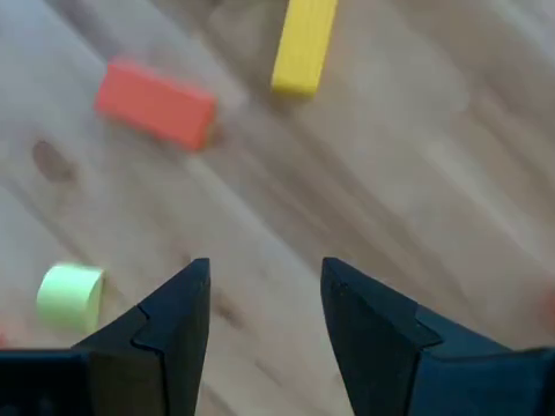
If a detector's box slid from the red block at x=156, y=104 onto the green cylinder at x=71, y=294 by mistake, did it slide right or left? Answer: left
When the gripper slides sideways to push the red block at x=156, y=104, which side of the gripper leads, left or right, from the camera's view? Answer: left
With y measured upward from the image's bottom edge, is the y of the red block at x=156, y=104 less than the y of the green cylinder at x=71, y=294? Answer: no
If paper is unrolled rightward across the image from beyond both, which of the green cylinder at x=71, y=294 or the yellow bar vanishes under it second? Answer: the yellow bar
